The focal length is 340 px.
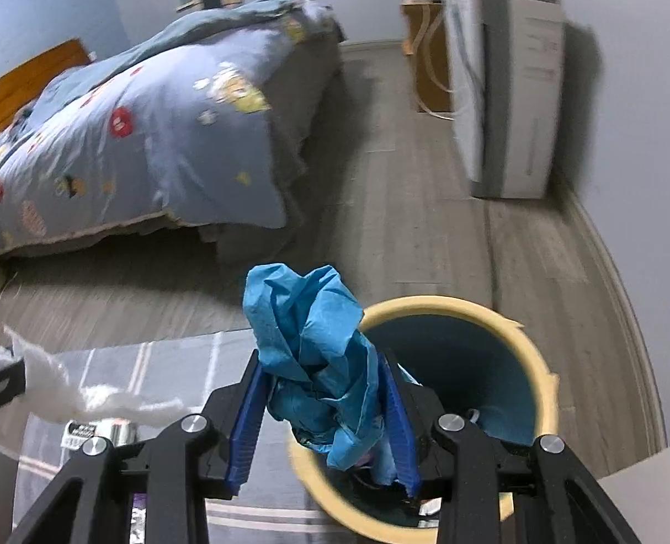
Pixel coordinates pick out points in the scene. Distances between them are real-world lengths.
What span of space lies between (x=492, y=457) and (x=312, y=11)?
1541 mm

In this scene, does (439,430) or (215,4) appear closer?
(439,430)

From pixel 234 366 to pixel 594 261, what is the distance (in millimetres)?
779

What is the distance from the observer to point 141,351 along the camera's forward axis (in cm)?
42.9

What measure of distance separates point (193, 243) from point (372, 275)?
0.56 m

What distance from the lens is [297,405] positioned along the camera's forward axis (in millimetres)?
107

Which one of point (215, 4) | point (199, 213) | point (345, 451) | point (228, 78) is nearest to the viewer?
point (345, 451)

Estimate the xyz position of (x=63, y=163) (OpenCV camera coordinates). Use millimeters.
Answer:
(-743, -308, 679)

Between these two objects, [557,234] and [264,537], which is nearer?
[264,537]

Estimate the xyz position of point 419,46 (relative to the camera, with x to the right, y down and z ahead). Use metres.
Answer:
(0.346, -0.902, 1.110)

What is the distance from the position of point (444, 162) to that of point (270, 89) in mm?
592

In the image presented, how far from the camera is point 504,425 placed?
345 mm

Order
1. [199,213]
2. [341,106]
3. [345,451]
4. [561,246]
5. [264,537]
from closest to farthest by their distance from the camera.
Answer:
[345,451] < [264,537] < [199,213] < [561,246] < [341,106]

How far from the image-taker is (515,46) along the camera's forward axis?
1.814 feet

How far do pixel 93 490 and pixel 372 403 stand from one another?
8.1cm

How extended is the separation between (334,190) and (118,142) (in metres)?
0.63

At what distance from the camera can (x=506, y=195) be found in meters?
0.85

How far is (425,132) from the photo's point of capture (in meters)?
1.20

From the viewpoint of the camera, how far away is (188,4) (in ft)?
7.19

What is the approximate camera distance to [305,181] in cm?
108.2

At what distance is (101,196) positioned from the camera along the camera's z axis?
712 mm

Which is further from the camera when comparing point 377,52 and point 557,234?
point 377,52

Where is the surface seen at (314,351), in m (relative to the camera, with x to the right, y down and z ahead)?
(-0.006, 0.024, 0.100)
